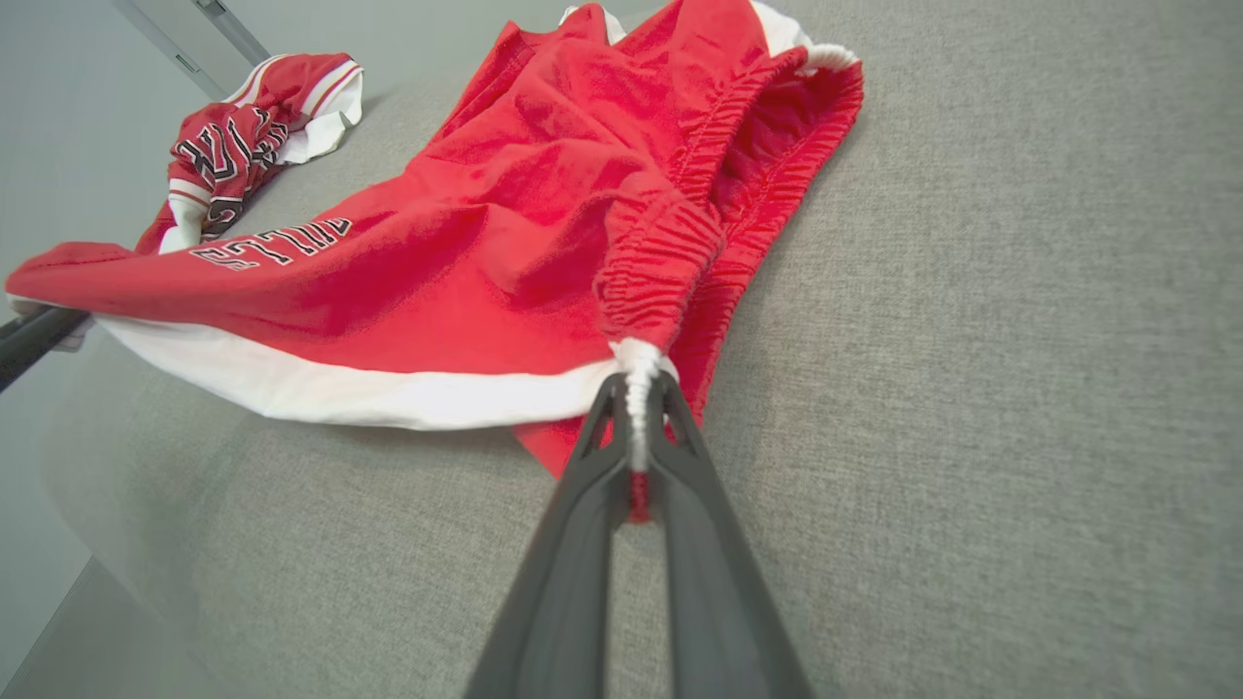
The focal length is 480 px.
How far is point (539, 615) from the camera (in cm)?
5.7
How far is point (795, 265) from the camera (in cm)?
15.0
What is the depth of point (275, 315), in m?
0.17
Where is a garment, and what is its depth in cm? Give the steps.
Position in the image: (541, 265)
Edge pixels: (236, 401), (861, 92)
Size in the image = √((861 - 236)² + (401 - 92)²) = 697 px
Physical size ≈ 24.3 cm
Distance = focal length · physical size / size in the image = 480 · 24.3 / 697 = 16.7 cm
